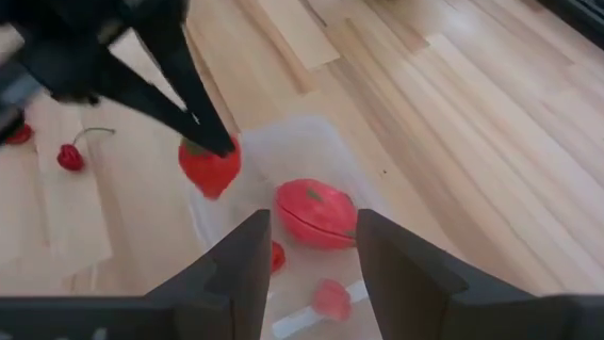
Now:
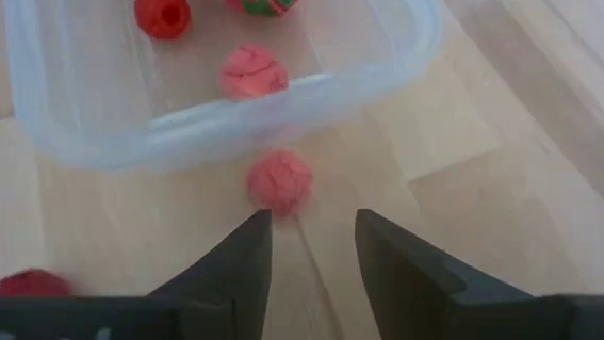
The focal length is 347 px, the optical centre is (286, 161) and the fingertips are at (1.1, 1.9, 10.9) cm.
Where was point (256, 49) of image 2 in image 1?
[332, 283]
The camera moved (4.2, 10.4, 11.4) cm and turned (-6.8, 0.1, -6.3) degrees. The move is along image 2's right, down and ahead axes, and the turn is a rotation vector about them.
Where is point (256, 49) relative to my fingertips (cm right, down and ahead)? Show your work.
In image 1: (332, 283)
Lens distortion: small
Without the rotation = (332, 283) rotated by (6.8, -0.1, 6.3) degrees = (319, 243)
Shift in y = 243 − 49 = 194 px
Pixels from centre = 243 − 161 = 82 px
Depth = (focal length × move down − pixels from centre × move ahead) ÷ shift = (347 × 10.4 − 82 × 11.4) ÷ 194 = (3608.8 − 934.8) ÷ 194 = 2674 ÷ 194 = 13.8 cm
Right of the camera = (x − centre x) × depth ÷ focal length = (256 − 286) × 13.8 ÷ 347 = -1.2 cm
Down from the camera = (y − centre y) × depth ÷ focal length = (49 − 161) × 13.8 ÷ 347 = -4.5 cm
From the fingertips = (right, down, depth) − fingertips = (-1.2, -4.5, 13.8) − (1.1, 1.9, 10.9) = (-2.3, -6.4, 2.9) cm
Between the fingers? no
